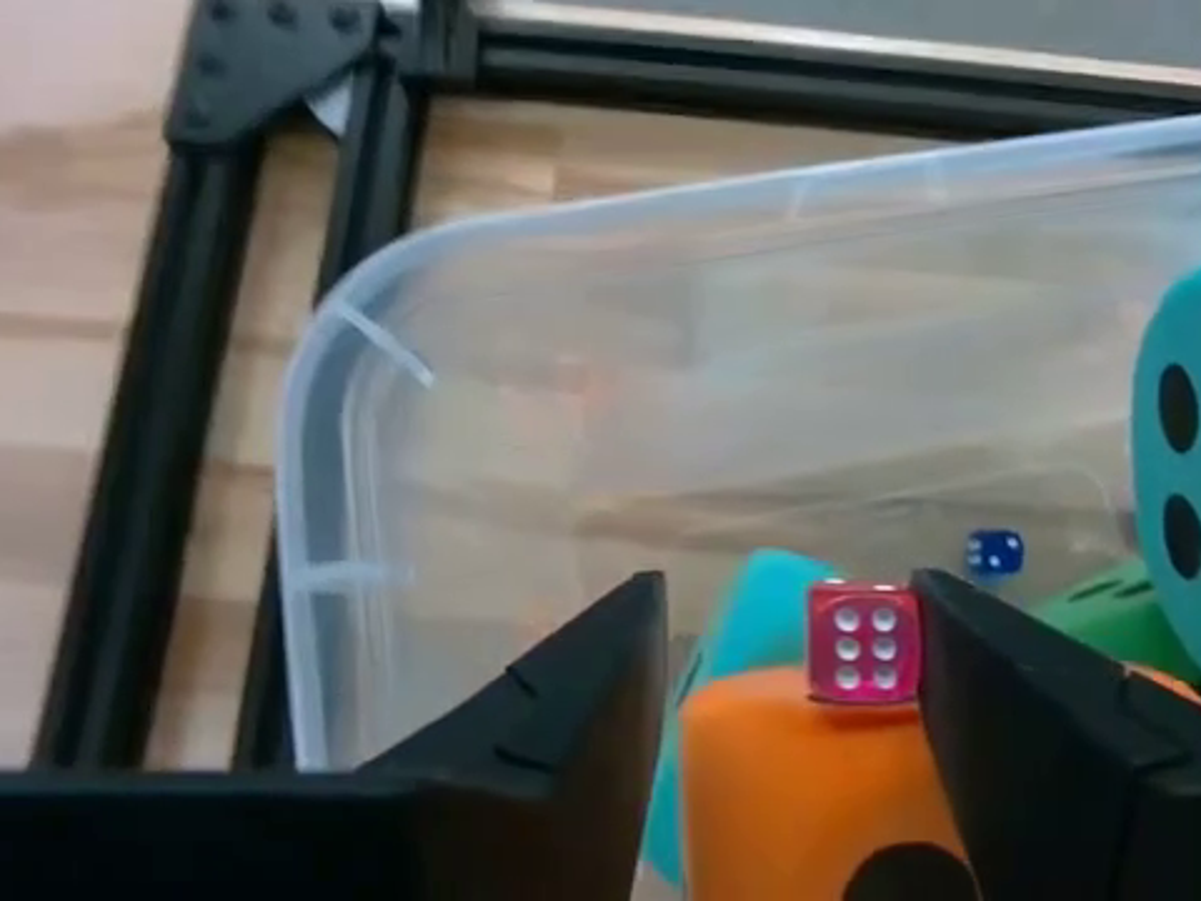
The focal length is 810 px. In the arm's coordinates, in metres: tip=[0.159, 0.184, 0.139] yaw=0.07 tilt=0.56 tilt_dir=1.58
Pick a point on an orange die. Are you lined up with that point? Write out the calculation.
Orange die: pixel (816, 802)
Spot straight below the gripper: (795, 599)
Offset right in the picture ≈ 0.001 m
Offset up in the picture ≈ -0.024 m
Picture right, in the arm's axes = (cos(yaw), sin(yaw)) = (cos(0.07), sin(0.07)) = (0.998, 0.070)
Picture up, in the arm's axes = (-sin(yaw), cos(yaw)) = (-0.070, 0.998)
Move = offset right × picture right + offset up × picture up = 0.001 × (0.998, 0.070) + (-0.024) × (-0.070, 0.998) = (0.003, -0.024) m
Goal = tip + move = (0.159, 0.184) + (0.003, -0.024) = (0.162, 0.160) m
Length of the move = √(0.003² + (-0.024)²) = 0.024 m
Lined up (within 0.02 m)? 0.024 ≥ 0.02, so no
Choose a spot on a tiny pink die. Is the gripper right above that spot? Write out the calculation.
Tiny pink die: pixel (864, 644)
Spot straight below the gripper: (795, 599)
Offset right in the picture ≈ 0.009 m
Offset up in the picture ≈ -0.006 m
Picture right, in the arm's axes = (cos(yaw), sin(yaw)) = (cos(0.07), sin(0.07)) = (0.998, 0.070)
Picture up, in the arm's axes = (-sin(yaw), cos(yaw)) = (-0.070, 0.998)
Move = offset right × picture right + offset up × picture up = 0.009 × (0.998, 0.070) + (-0.006) × (-0.070, 0.998) = (0.009, -0.005) m
Goal = tip + move = (0.159, 0.184) + (0.009, -0.005) = (0.168, 0.179) m
Length of the move = √(0.009² + (-0.005)²) = 0.010 m
Lined up (within 0.02 m)? 0.010 < 0.02, so yes
